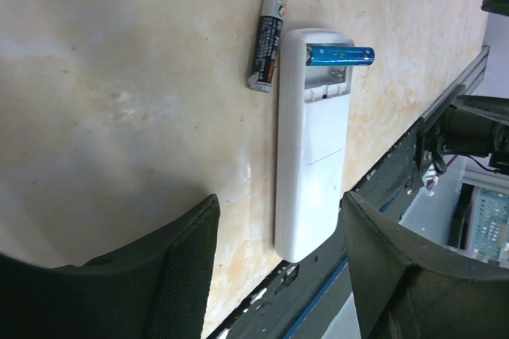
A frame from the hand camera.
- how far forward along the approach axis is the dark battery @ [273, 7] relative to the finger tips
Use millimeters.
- 59 millimeters
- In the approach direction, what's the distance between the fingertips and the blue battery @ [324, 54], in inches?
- 2.5 inches
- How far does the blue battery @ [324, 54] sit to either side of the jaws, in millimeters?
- 21 millimeters right
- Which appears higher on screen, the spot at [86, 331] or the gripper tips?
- the gripper tips
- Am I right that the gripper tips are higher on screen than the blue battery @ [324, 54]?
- no
